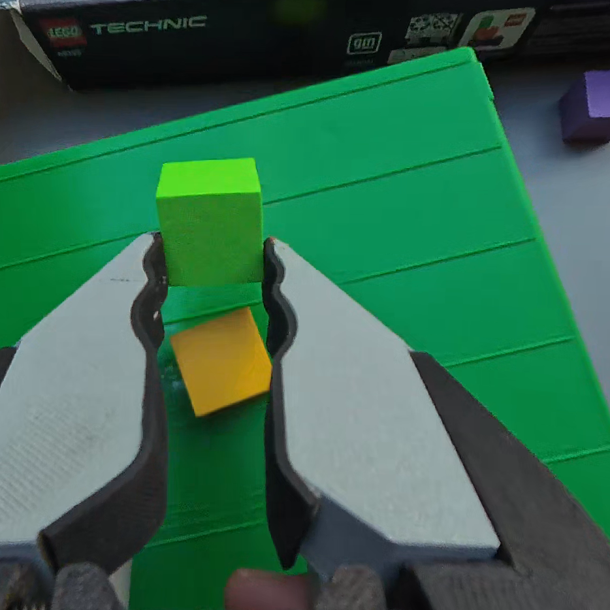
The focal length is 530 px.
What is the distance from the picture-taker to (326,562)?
0.073 metres

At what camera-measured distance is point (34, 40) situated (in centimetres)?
27.8

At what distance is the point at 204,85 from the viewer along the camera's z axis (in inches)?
12.02

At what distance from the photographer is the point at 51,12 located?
235mm

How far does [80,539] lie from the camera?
6.1cm

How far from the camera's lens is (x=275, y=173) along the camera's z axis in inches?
7.47

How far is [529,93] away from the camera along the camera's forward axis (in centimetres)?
31.8

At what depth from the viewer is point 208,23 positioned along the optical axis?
257 mm

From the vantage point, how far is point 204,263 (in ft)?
0.441
